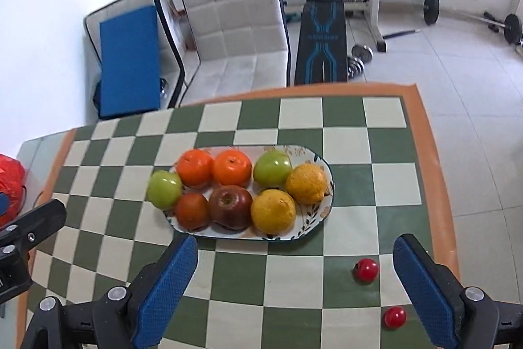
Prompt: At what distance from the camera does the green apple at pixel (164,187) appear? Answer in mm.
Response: Approximately 374 mm.

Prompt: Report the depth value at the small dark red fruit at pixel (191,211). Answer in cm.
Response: It's roughly 36.6 cm from the lens.

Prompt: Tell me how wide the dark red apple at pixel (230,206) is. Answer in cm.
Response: Maybe 5.9 cm.

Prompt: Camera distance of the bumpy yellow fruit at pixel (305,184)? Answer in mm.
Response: Looks like 368 mm.

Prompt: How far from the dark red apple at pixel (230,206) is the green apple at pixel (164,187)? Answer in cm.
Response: Just about 11.0 cm.

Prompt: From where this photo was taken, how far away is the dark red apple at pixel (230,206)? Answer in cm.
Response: The dark red apple at pixel (230,206) sits about 36.0 cm away.

